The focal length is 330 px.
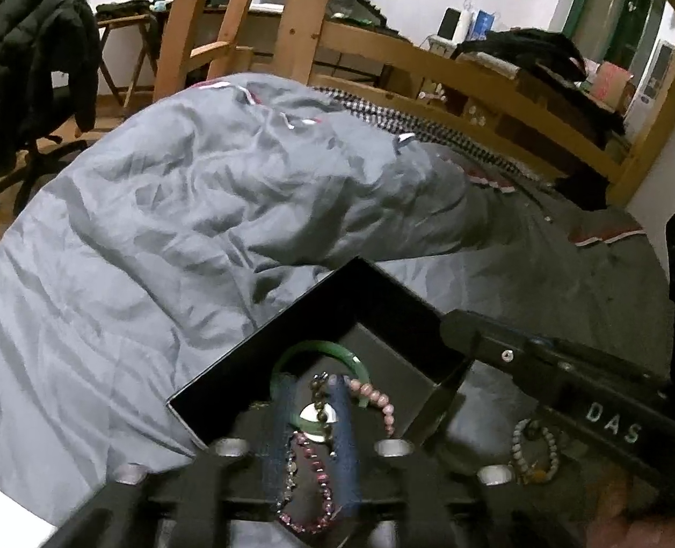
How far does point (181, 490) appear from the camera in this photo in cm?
5.7

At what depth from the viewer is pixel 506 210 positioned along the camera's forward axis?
0.449 metres

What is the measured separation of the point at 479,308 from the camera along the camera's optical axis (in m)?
0.315

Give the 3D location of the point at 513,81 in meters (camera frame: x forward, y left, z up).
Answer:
(0.737, -0.508, 0.562)

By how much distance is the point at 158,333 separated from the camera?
21.9 centimetres

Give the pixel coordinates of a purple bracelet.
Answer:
(317, 492)

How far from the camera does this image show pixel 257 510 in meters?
0.060

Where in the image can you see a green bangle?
(317, 346)

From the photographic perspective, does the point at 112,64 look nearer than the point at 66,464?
No

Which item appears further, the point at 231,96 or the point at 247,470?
the point at 231,96

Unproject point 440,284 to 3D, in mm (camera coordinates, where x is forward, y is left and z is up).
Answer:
(312, -100, -9)

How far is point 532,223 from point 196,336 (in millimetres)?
476

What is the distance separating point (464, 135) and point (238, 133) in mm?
655

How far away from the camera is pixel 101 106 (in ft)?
5.225

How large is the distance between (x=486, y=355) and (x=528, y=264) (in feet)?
1.145

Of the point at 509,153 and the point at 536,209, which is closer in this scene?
the point at 536,209

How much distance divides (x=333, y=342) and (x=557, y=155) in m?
0.976

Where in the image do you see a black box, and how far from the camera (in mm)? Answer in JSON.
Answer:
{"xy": [231, 373], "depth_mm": 181}

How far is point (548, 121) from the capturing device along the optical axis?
2.300ft

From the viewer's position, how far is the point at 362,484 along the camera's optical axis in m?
0.064
